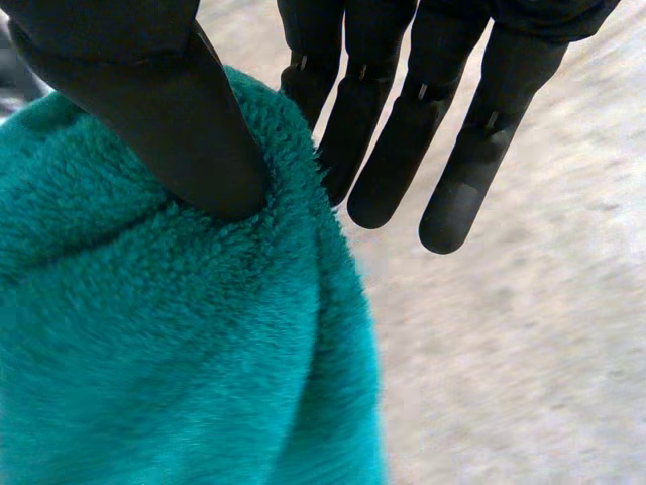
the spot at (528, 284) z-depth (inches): 19.6
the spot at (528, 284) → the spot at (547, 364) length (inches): 3.8
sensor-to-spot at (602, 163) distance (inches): 20.2
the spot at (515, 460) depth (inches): 18.0
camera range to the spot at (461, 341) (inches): 19.7
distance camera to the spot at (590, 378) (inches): 18.1
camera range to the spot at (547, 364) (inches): 18.6
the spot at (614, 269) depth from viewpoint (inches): 18.9
